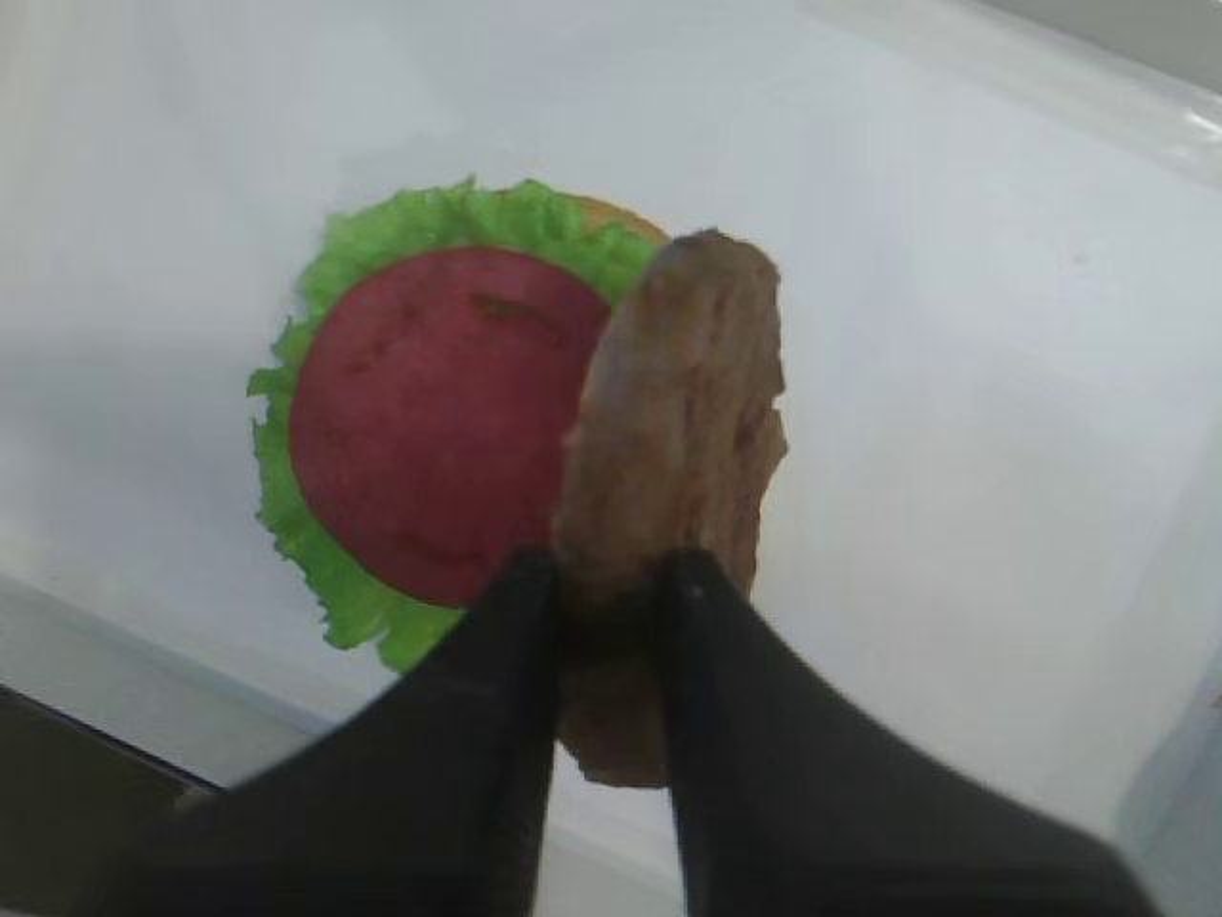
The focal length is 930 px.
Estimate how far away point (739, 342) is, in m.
0.133
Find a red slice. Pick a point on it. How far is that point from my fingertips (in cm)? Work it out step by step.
Where the fingertips would meet: pixel (612, 620), depth ≈ 12.2 cm
Red slice: pixel (443, 373), depth ≈ 21.4 cm
Ahead = object depth - fingertip depth = 21.4 - 12.2 = 9.2 cm
Right of the fingertips ≈ -3.9 cm
Down from the fingertips ≈ -3.8 cm
Total distance = √(ahead² + right² + down²) = √(9.2² + (-3.9)² + (-3.8)²) = 10.7 cm
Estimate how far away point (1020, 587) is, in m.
0.230
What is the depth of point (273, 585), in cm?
24.8
